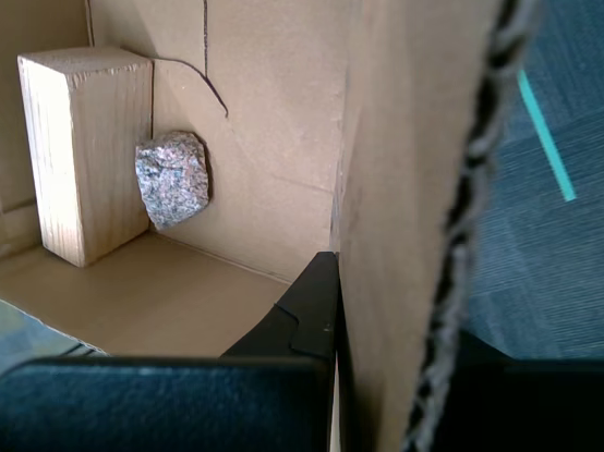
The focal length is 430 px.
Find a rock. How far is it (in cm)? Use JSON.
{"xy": [171, 180], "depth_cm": 24.8}
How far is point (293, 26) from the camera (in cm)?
20.7
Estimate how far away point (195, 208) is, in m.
0.260
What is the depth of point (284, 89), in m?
0.221
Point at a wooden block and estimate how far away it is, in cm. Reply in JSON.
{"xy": [81, 147], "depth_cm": 22.1}
